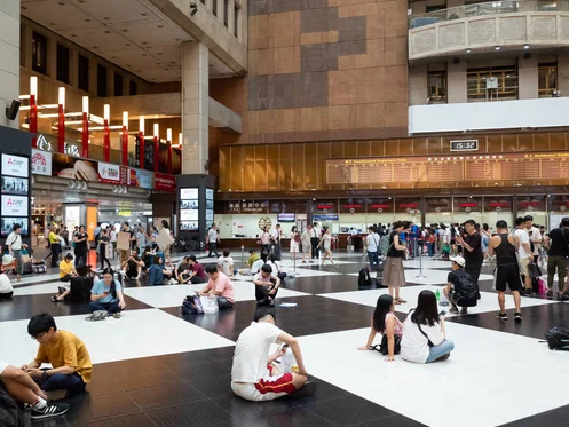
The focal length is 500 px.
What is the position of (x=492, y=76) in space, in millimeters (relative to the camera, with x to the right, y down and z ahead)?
(12829, -8454, 30393)

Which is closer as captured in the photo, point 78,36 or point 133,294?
point 133,294

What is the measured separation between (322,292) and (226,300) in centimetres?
308

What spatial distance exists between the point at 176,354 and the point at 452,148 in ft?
88.7

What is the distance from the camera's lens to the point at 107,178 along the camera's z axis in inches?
975

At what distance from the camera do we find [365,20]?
31.7m

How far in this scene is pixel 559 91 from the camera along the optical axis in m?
29.3

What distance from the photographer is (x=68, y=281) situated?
45.6 feet

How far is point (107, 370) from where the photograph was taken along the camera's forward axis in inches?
231

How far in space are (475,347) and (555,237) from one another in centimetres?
565

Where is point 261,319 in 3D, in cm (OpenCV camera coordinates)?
(-23, 107, 499)

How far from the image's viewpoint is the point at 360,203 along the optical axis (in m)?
31.8

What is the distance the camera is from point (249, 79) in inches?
1326

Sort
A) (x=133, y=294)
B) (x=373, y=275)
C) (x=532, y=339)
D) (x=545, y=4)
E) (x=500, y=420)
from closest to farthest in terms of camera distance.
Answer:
(x=500, y=420) < (x=532, y=339) < (x=133, y=294) < (x=373, y=275) < (x=545, y=4)

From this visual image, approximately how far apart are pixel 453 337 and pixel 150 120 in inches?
1289

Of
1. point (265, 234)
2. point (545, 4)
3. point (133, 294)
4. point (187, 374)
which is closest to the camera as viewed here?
point (187, 374)

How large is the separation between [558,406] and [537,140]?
93.2 ft

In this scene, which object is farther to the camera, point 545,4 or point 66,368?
point 545,4

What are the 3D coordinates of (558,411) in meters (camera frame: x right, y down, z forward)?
(2.44, 1.77, 4.38)

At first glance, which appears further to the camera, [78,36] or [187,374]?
[78,36]

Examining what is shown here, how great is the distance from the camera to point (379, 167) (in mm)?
31377

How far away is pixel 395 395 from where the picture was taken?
15.9 feet

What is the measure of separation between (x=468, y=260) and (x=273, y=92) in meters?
25.6
